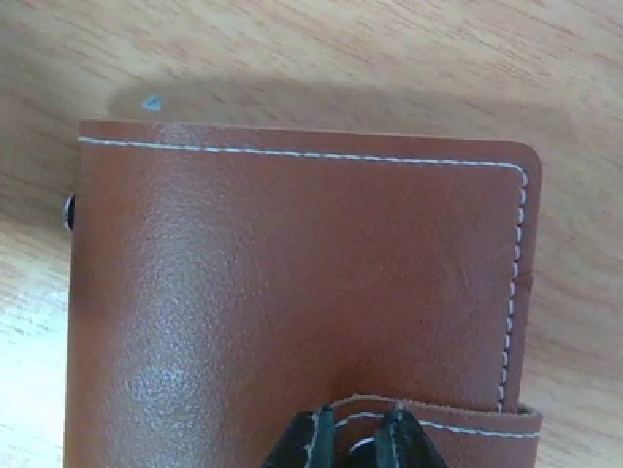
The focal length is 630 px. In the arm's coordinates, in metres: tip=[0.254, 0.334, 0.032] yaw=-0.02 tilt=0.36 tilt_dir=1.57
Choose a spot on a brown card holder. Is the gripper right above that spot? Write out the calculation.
Brown card holder: at (267, 275)
Where the gripper would land: (353, 445)
Gap right in the picture ≈ -0.014 m
Gap up in the picture ≈ 0.026 m
Picture right, in the arm's axes = (cos(yaw), sin(yaw)) = (cos(-0.02), sin(-0.02)) = (1.000, -0.020)
Picture up, in the arm's axes = (-sin(yaw), cos(yaw)) = (0.020, 1.000)
Move = gap right × picture right + gap up × picture up = -0.014 × (1.000, -0.020) + 0.026 × (0.020, 1.000) = (-0.013, 0.026) m
Target = tip + move = (0.254, 0.334) + (-0.013, 0.026) = (0.241, 0.360) m
Distance to move = √((-0.013)² + 0.026²) = 0.029 m
Lined up (within 0.02 m)? 0.029 ≥ 0.02, so no
